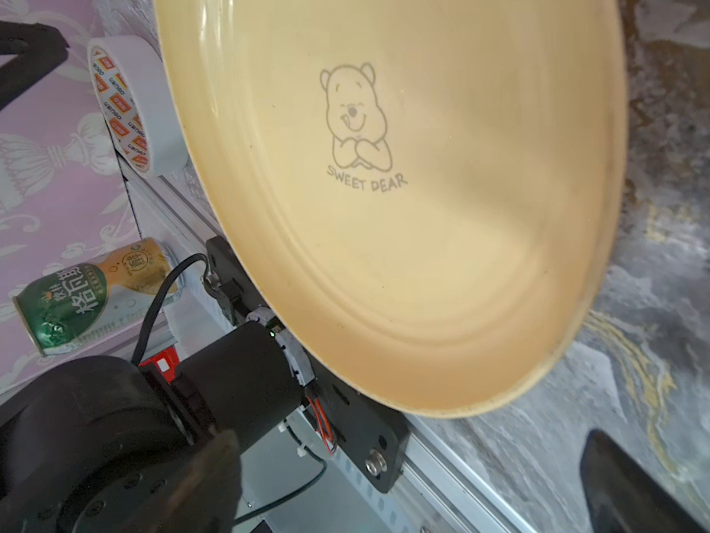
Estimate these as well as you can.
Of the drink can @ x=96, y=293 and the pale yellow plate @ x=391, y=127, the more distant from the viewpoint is the drink can.
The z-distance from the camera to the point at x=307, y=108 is 16 cm.
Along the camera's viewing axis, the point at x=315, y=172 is 18 cm out.
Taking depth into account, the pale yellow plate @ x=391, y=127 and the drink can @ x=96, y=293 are 34 cm apart.
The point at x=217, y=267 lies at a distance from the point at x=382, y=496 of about 19 cm.
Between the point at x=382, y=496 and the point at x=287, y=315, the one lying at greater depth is the point at x=382, y=496.
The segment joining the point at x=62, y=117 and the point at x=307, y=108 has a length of 36 cm.
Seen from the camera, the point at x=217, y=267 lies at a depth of 32 cm.
